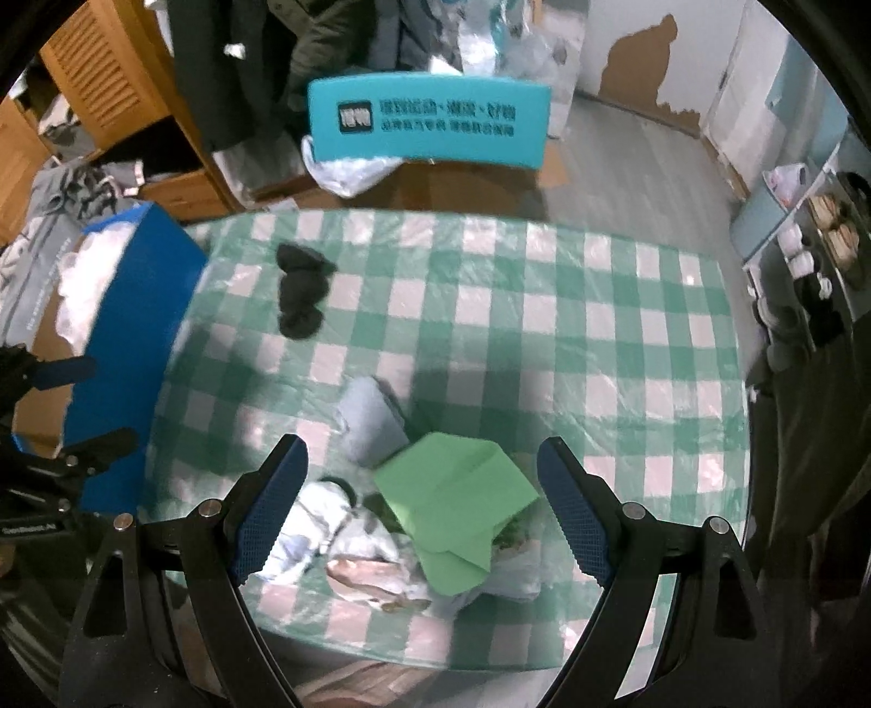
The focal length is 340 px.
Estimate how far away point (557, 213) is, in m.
0.78
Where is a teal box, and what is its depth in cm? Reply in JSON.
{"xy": [400, 114], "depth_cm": 37.7}
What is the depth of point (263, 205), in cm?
72.0
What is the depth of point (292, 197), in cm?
64.3
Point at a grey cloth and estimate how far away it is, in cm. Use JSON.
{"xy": [370, 421], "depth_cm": 22.2}
